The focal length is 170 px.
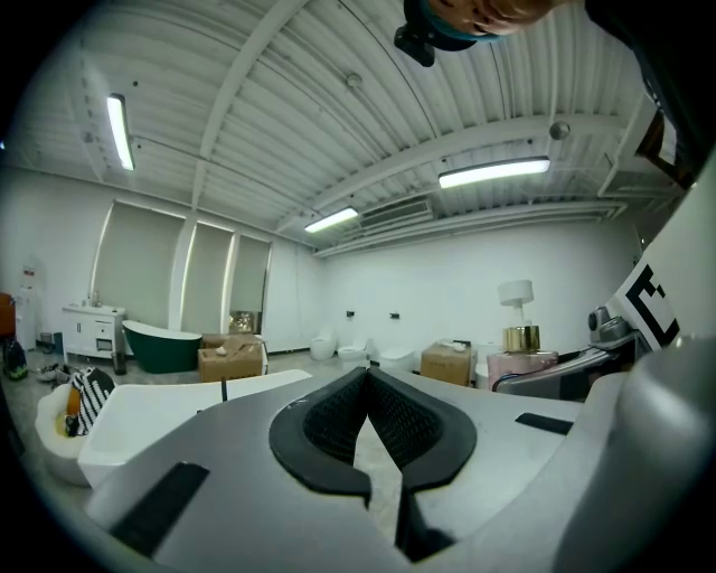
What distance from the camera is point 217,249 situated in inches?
106.46

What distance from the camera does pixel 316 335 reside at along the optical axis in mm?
4275

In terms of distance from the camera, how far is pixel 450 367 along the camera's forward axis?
5.995 feet

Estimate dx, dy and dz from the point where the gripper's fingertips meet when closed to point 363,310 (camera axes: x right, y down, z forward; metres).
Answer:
(0.014, 0.480, 3.536)

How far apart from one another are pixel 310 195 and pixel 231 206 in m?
1.675

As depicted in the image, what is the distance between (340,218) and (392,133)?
147.3 centimetres

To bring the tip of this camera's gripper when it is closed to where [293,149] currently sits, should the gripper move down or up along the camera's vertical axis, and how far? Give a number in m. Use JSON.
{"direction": "up", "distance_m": 1.643}

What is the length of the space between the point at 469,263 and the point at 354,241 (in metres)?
2.252

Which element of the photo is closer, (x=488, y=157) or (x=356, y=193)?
(x=488, y=157)

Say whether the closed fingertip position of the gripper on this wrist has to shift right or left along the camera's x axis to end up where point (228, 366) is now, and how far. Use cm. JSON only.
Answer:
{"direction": "left", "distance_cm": 157.3}

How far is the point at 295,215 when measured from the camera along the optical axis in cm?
285.2

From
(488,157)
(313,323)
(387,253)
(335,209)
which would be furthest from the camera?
(313,323)

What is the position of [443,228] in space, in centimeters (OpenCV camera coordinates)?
(129.9, -91.5, 247.2)

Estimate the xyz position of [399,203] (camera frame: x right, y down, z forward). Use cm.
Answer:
(60.8, -133.4, 252.2)

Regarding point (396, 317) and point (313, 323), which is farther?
point (313, 323)

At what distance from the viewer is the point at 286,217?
121.50 inches

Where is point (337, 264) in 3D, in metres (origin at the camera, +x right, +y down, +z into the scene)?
(-0.642, -0.558, 4.342)

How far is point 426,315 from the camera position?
9.243 ft

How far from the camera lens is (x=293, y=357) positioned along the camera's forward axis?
11.181ft

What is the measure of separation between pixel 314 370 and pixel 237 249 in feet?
9.481

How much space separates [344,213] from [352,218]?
812 mm

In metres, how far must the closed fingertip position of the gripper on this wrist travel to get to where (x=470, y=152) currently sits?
2.330

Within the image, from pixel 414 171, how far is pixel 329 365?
11.741 ft

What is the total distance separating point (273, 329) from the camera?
136.71 inches

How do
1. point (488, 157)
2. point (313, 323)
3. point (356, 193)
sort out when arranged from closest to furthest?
point (488, 157) < point (356, 193) < point (313, 323)

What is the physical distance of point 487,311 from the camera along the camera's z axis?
2244 mm
